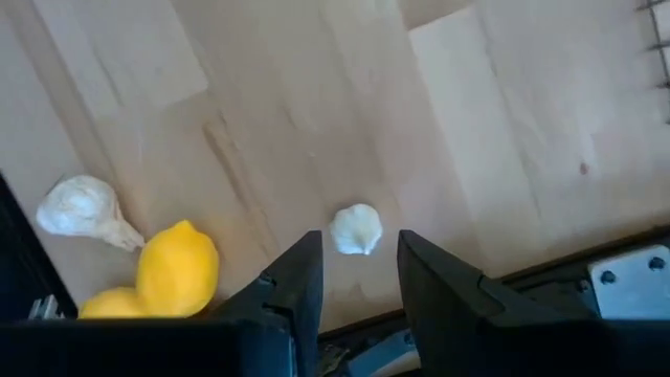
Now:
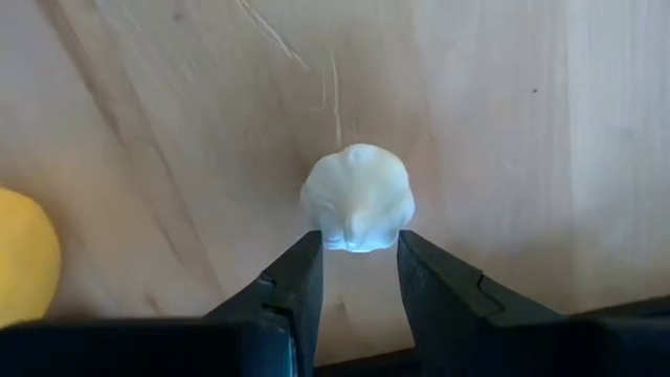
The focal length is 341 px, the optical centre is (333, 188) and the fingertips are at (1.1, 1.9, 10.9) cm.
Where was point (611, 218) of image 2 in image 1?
[494, 217]
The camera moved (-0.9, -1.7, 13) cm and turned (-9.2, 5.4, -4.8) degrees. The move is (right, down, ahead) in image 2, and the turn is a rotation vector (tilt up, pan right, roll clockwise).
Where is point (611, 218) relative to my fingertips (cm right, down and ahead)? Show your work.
Match in image 1: (494, 217)
Lens distortion: small
Without the rotation = (494, 217) rotated by (9.2, -5.4, 4.8) degrees = (455, 174)
Parallax in x = 455 - 611 = -156 px
Pixels from centre = 455 - 333 = 122 px
Depth = (focal length * move right - pixels from centre * move ahead) / parallax = (341 * (-0.9) - 122 * 13) / (-156) = (-306.9 - 1586) / (-156) = -1892.9 / (-156) = 12.1 cm
Right of the camera ~ 10.0 cm
Down from the camera ~ 1.1 cm
From the fingertips = (right, down, depth) - fingertips = (10.0, 1.1, 12.1) - (1.1, 1.9, 10.9) = (8.9, -0.8, 1.2) cm
Would closing now pinch that exact spot? no
